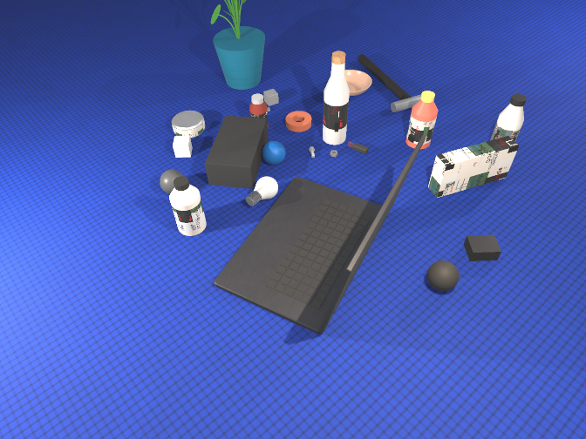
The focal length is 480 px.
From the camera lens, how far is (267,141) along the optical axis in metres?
1.222

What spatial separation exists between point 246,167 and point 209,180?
106 millimetres

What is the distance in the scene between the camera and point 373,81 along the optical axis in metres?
1.414

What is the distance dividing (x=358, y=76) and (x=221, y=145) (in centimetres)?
51.9

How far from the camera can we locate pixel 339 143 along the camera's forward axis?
1.215 metres

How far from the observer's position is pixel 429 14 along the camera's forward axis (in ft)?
5.587

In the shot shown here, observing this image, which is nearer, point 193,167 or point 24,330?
point 24,330

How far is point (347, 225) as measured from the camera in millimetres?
1012

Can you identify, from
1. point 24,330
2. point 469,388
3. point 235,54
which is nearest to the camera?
point 469,388

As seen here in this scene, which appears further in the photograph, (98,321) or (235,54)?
(235,54)

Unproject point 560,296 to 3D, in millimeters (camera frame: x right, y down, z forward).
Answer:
(494, 143, 898)

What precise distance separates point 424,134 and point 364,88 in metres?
0.289

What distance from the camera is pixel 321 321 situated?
855mm

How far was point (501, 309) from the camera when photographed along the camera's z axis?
88.1 cm

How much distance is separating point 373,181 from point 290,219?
0.231m

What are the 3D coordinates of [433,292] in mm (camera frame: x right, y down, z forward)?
(266, 138, 909)

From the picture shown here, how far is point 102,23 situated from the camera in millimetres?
1726

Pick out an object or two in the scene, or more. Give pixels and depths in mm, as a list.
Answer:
- ball [443, 275]: 872 mm
- bottle [422, 120]: 1135 mm
- can [188, 124]: 1231 mm
